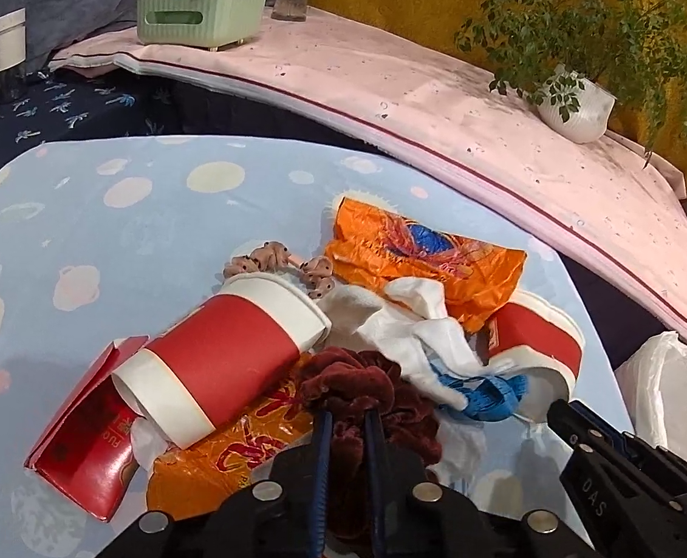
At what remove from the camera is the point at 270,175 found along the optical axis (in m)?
0.331

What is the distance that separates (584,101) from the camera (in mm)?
542

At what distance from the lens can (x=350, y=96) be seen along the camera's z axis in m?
0.405

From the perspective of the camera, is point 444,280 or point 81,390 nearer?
point 81,390

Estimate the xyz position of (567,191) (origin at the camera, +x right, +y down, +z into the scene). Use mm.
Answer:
(280, -118, 404)

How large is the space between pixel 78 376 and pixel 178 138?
0.925 feet

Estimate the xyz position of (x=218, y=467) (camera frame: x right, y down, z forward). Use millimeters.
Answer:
(-53, 78, 136)

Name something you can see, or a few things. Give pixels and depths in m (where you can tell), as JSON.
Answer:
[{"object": "blue spotted table", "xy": [43, 268], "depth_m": 0.218}, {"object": "red carton", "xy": [85, 432], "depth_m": 0.144}, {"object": "dark red velvet scrunchie", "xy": [395, 408]}]

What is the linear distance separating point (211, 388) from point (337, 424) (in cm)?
5.7

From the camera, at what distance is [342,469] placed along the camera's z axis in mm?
102

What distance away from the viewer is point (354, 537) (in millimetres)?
96

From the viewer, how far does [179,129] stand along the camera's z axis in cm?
63.6

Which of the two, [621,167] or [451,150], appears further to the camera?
[621,167]

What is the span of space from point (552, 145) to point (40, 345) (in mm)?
702

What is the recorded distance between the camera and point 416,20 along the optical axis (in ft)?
2.790

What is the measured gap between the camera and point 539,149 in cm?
49.5

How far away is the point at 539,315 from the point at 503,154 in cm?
25.8

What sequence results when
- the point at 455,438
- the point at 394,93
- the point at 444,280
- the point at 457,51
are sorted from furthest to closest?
the point at 457,51
the point at 394,93
the point at 444,280
the point at 455,438
